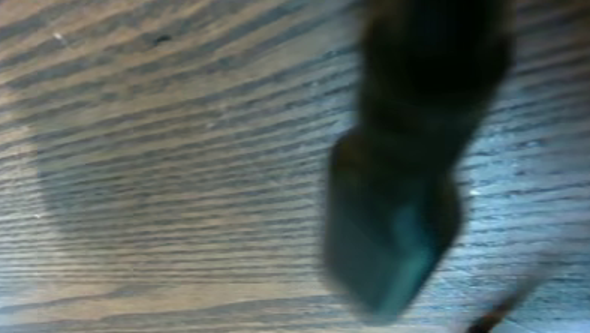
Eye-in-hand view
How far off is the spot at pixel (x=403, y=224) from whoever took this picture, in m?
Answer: 0.08 m.
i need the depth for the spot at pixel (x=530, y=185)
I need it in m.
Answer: 0.07 m.
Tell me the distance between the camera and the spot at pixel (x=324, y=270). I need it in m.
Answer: 0.10 m.
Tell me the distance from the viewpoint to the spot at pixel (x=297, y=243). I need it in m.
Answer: 0.09 m.
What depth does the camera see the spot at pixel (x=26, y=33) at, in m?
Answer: 0.07 m.
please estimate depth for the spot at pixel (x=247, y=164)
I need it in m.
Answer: 0.08 m.
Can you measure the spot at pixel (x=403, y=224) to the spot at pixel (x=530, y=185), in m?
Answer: 0.02 m.
